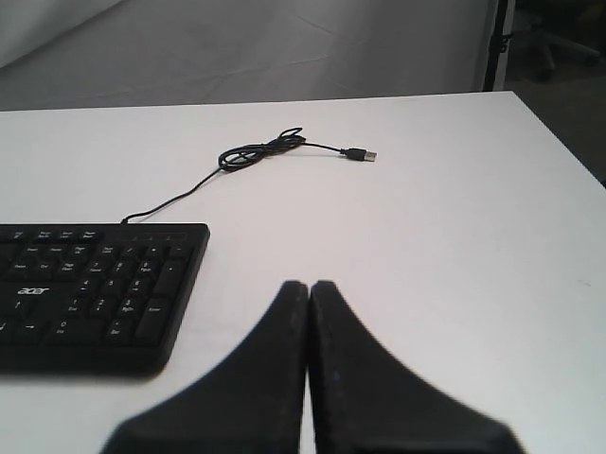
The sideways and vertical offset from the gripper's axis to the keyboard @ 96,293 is 14 cm to the left and 9 cm down.
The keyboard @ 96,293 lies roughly 24 cm from the fingertips.
